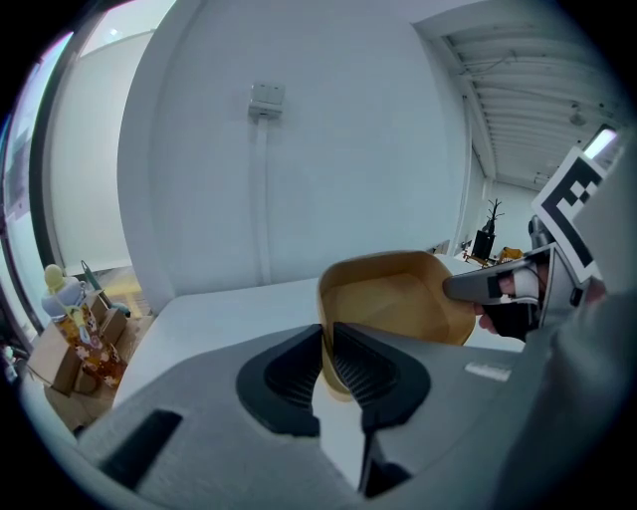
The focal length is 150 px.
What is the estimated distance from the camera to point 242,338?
0.24m

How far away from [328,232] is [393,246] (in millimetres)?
364

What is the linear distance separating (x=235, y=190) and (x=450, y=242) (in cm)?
168.0

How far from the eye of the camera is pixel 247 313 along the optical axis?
30.1 centimetres

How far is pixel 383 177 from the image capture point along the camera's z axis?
0.53m

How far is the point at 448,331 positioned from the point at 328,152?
0.50 metres

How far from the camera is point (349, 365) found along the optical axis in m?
0.09

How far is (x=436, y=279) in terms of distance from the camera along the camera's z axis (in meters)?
0.16

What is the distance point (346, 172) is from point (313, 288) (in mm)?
377

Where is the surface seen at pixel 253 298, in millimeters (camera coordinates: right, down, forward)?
(-169, 115, 348)

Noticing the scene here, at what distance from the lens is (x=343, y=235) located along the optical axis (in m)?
0.52

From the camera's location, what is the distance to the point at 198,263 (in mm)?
337

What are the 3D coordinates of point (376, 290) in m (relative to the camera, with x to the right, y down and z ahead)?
(0.063, 0.043, 0.161)

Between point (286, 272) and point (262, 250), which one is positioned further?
point (286, 272)

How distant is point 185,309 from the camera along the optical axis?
273mm

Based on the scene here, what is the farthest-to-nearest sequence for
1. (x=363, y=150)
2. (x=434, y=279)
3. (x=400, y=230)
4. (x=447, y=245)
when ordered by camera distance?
(x=447, y=245)
(x=400, y=230)
(x=363, y=150)
(x=434, y=279)

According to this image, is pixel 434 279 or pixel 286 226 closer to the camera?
pixel 434 279

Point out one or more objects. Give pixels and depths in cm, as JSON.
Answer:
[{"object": "container", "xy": [398, 299], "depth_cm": 15.8}]
